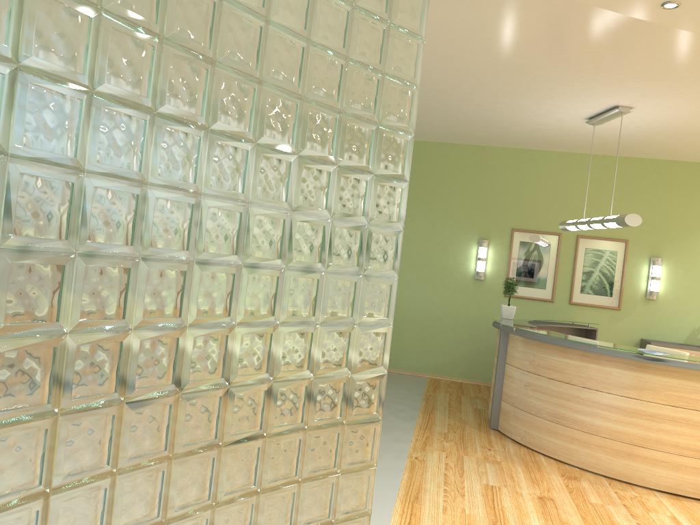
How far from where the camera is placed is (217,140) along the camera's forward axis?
1.85 metres

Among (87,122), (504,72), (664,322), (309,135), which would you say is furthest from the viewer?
(664,322)

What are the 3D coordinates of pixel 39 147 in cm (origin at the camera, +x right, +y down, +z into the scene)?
(-71, -26, 138)

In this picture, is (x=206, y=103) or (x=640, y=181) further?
(x=640, y=181)

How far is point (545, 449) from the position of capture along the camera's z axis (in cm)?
570

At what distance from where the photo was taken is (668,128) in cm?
686

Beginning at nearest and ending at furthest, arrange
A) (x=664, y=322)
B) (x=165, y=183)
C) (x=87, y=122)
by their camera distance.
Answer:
(x=87, y=122), (x=165, y=183), (x=664, y=322)

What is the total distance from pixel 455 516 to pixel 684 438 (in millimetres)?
2240

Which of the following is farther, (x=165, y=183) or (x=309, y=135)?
(x=309, y=135)

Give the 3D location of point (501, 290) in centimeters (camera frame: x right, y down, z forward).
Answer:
(221, 40, 885)

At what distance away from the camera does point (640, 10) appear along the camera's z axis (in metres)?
3.69

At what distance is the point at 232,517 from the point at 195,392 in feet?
1.64

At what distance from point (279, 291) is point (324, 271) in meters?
0.22

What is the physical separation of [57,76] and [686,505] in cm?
533

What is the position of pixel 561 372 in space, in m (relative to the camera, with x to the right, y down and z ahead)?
(1.96, 1.02, 5.63)

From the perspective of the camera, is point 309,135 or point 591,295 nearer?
point 309,135

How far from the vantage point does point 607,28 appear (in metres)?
4.36

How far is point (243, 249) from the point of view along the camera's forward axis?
198 cm

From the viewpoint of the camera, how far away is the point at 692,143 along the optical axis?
24.2ft

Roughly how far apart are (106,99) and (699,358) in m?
5.22

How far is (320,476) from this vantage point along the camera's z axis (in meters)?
2.35

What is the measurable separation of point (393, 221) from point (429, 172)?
674cm

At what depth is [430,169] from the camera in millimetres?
9049
